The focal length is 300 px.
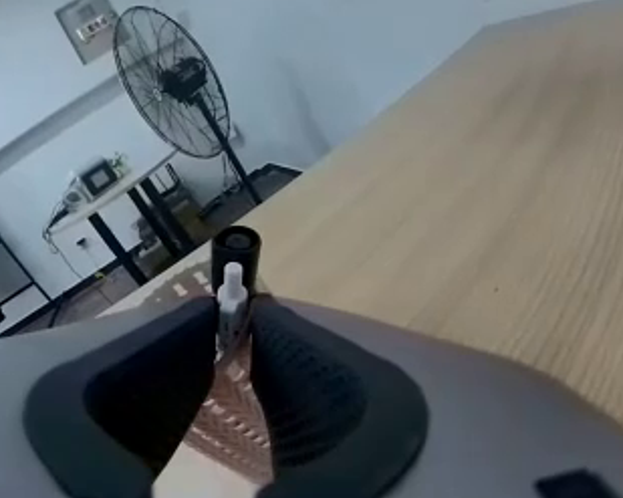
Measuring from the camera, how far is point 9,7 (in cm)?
111.7

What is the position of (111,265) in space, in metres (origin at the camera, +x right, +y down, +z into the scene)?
(-1.784, 0.253, 2.481)

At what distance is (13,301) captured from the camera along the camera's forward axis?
1.98 metres

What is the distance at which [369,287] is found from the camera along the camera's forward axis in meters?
0.24

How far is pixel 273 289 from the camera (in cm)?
28.5

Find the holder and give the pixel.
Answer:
(226, 424)

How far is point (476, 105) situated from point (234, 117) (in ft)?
8.32

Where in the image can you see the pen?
(232, 271)

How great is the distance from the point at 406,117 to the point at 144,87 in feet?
3.91

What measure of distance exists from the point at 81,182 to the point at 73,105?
107.5 centimetres

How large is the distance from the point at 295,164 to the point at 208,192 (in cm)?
91.6

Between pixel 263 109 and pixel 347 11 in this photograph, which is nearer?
pixel 347 11

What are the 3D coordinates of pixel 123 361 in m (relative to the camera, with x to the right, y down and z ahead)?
(-0.048, 0.034, 0.075)

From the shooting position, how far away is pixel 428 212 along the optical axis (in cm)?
27.1

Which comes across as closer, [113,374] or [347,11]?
[113,374]

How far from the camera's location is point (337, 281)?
26.0 cm

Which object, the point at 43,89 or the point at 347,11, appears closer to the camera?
the point at 347,11

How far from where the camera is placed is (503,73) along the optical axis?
378mm

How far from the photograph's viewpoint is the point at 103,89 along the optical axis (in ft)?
6.13
